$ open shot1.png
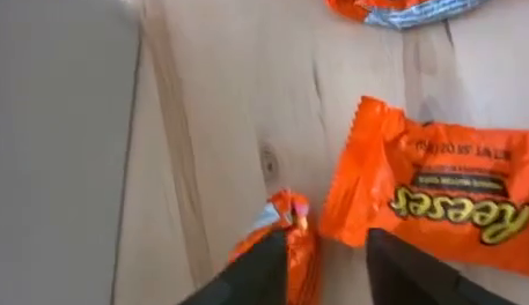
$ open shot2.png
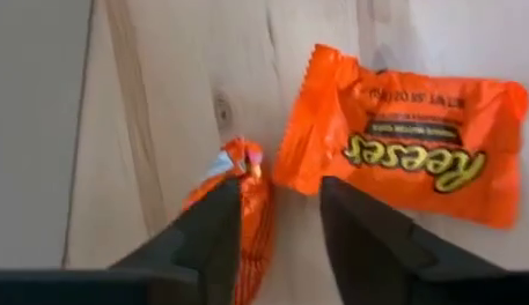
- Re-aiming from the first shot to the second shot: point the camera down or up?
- down
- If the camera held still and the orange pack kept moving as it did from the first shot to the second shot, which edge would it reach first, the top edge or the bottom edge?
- the top edge
